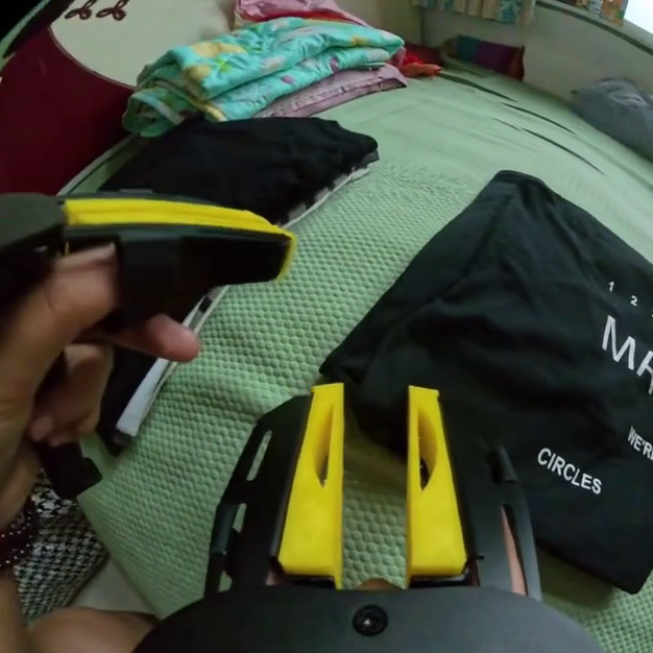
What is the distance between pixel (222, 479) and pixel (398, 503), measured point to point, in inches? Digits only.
4.8

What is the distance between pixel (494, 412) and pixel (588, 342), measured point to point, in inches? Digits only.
4.1

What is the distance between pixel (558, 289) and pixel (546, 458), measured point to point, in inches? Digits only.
5.6

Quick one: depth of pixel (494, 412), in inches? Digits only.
6.2

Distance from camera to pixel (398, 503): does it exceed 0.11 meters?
yes

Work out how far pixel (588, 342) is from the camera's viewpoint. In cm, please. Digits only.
16.5

